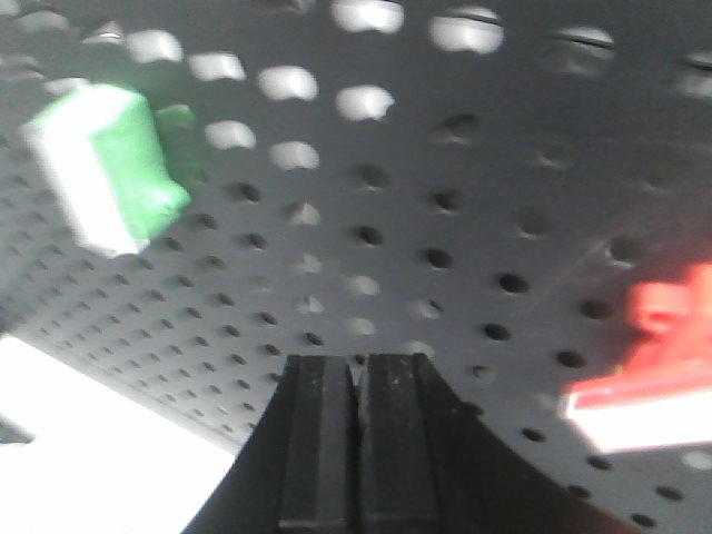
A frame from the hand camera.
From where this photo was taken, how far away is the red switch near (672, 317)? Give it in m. 0.108
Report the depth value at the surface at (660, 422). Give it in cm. 10.7
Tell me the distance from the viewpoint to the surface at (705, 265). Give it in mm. 100
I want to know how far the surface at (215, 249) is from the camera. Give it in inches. 6.6
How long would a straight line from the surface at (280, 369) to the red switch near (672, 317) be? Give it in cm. 13.3
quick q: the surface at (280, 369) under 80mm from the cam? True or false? false
